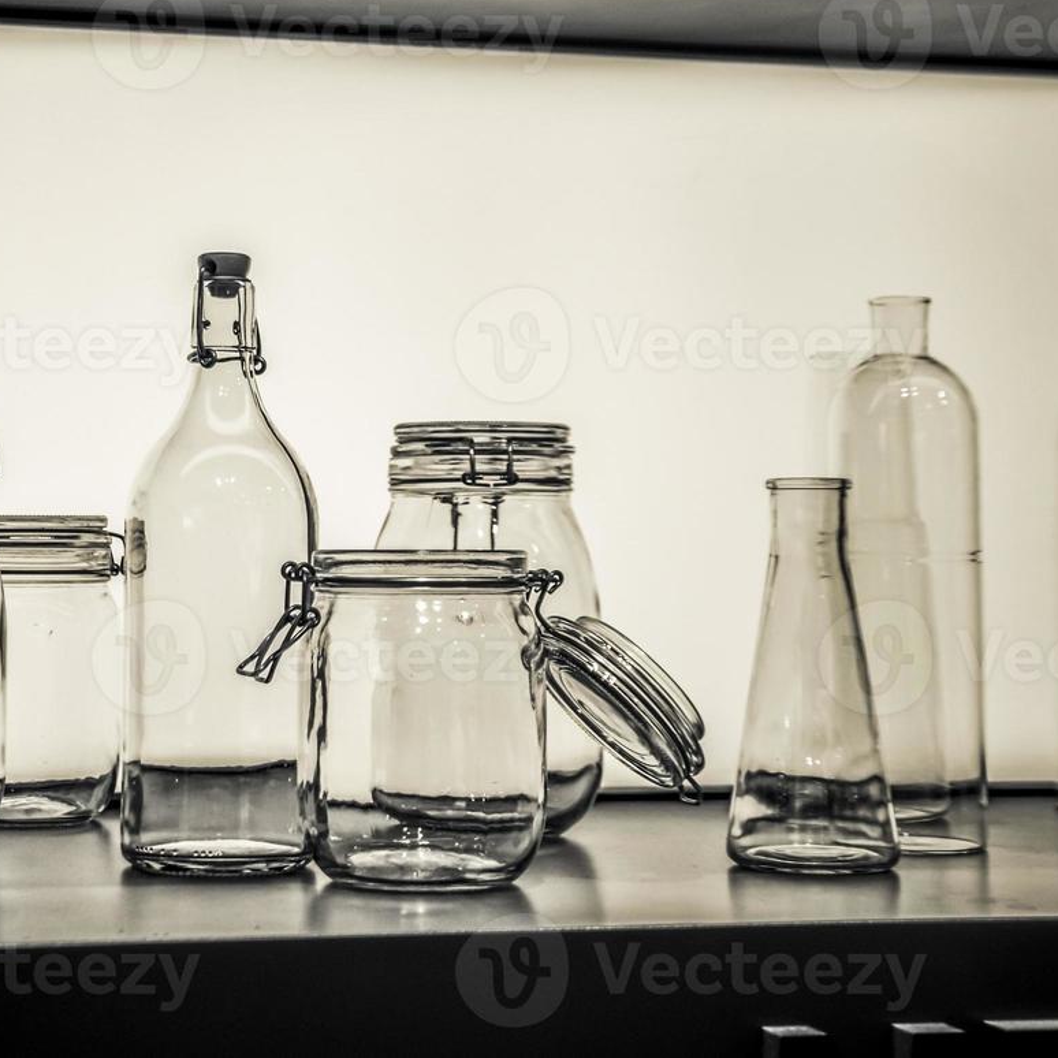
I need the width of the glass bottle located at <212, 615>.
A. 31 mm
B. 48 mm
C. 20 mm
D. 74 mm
D. 74 mm
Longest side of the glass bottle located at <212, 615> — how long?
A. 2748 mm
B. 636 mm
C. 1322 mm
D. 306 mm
D. 306 mm
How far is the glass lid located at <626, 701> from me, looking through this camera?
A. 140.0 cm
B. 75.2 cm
A. 140.0 cm
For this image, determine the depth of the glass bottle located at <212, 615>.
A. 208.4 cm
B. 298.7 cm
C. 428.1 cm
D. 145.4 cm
D. 145.4 cm
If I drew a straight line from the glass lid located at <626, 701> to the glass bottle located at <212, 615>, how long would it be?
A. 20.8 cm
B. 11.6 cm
A. 20.8 cm
